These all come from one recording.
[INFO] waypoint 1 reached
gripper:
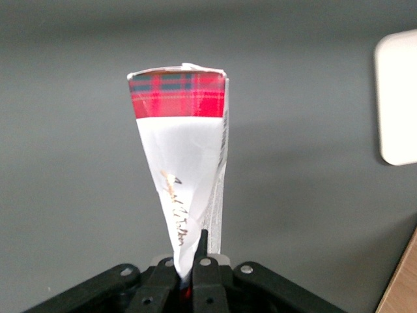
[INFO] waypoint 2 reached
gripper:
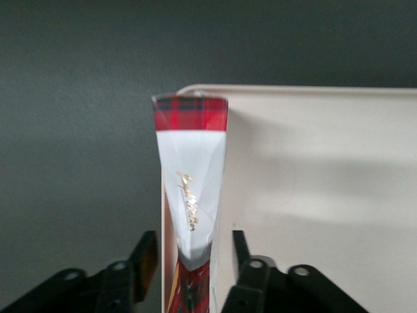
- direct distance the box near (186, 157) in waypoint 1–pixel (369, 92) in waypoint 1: 557 mm
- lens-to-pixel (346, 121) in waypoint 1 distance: 535 mm
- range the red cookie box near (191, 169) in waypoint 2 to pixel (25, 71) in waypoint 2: 223 mm
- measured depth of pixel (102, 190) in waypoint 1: 559 mm
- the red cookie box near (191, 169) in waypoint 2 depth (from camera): 132 mm
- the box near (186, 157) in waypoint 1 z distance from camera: 108 mm
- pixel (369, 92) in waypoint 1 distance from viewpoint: 524 mm
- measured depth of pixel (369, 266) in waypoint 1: 604 mm
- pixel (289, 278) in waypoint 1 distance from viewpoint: 608 mm
